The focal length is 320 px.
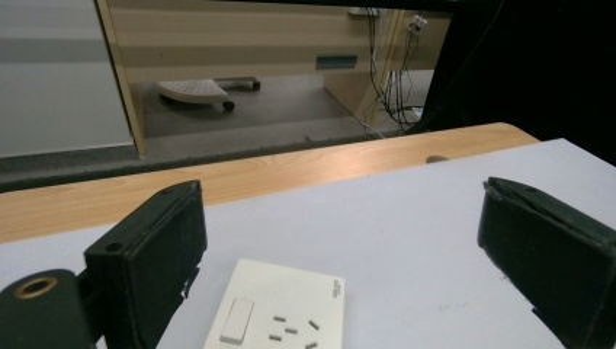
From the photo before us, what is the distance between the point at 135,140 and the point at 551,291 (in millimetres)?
1461

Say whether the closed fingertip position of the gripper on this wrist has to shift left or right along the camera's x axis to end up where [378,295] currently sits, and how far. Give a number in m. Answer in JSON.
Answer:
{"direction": "right", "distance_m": 0.049}

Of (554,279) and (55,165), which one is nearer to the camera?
(554,279)

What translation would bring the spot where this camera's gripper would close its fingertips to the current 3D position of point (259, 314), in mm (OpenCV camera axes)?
(-42, 86, 97)

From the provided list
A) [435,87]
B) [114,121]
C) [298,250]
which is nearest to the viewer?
[298,250]

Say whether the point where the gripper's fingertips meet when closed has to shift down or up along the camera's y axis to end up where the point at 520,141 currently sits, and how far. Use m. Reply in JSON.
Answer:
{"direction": "up", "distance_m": 0.065}

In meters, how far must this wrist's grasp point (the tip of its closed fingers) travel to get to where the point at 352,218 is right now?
0.221

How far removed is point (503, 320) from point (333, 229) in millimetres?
160

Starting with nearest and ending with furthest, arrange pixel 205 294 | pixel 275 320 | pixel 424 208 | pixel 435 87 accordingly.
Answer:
1. pixel 275 320
2. pixel 205 294
3. pixel 424 208
4. pixel 435 87

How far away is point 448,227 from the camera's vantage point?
0.333 metres

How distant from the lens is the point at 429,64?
1644 millimetres

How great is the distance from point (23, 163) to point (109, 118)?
1.228 feet

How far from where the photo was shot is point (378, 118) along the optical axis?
1.817 m

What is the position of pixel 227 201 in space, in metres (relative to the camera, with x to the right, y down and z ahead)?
(-0.091, 0.030, 0.356)

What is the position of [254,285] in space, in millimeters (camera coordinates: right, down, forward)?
(-39, 80, 228)

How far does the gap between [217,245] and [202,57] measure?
44.06 inches

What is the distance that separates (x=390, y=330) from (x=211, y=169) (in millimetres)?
273

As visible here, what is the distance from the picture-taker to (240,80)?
204.6 cm

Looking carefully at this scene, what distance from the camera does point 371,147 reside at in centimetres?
48.0

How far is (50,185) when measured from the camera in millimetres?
1171

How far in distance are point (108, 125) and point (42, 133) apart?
0.698 ft

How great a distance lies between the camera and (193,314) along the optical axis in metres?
0.230

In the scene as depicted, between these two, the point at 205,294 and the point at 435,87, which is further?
the point at 435,87

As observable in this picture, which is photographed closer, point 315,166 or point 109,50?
point 315,166

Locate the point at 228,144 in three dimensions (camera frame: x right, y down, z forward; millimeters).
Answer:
(-380, -143, 1506)

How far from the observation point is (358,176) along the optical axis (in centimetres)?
42.2

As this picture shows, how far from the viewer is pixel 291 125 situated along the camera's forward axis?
5.622 feet
